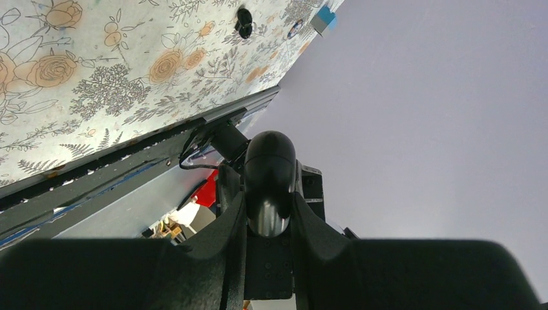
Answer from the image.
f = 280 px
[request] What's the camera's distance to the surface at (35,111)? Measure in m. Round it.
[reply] 0.19
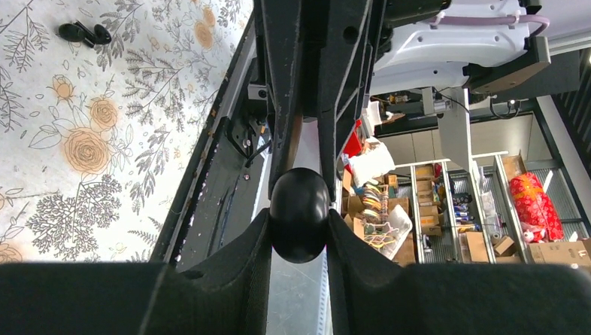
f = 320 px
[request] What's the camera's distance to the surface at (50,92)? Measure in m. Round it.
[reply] 0.27
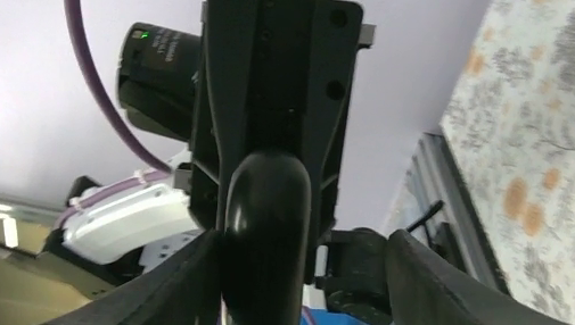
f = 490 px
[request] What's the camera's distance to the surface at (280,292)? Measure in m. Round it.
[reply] 0.13
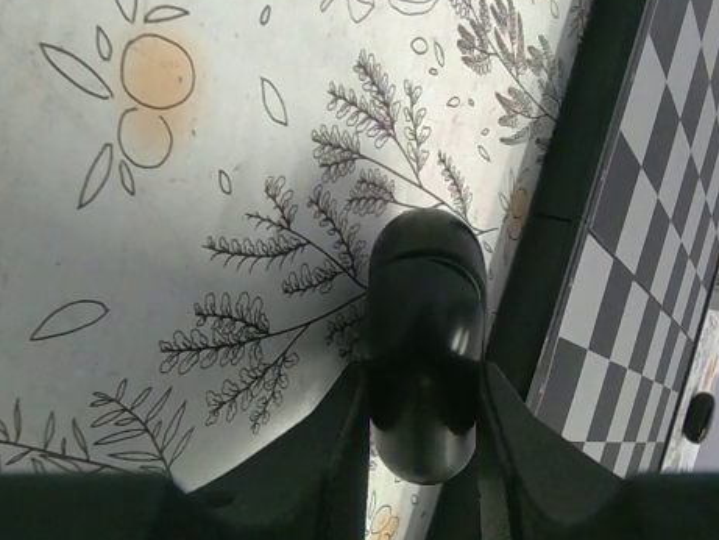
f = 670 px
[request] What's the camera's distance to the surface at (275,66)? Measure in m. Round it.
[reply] 0.12
